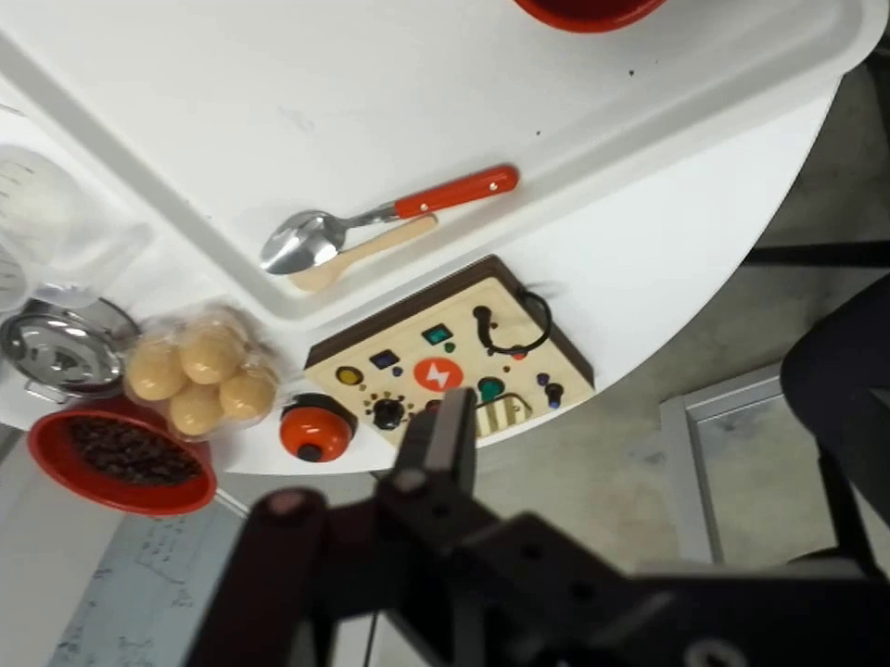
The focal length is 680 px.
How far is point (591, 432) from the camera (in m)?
1.714
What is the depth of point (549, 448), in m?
1.772
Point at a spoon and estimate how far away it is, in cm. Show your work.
Position in the image: (308, 239)
Edge pixels: (260, 254), (517, 173)
Size in pixels = √((517 - 260)² + (254 - 173)²) = 269 px
Actual size ≈ 18.2 cm
Depth = focal length × actual size / size in pixels = 680 × 18.2 / 269 = 46.0 cm
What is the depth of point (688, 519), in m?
1.417
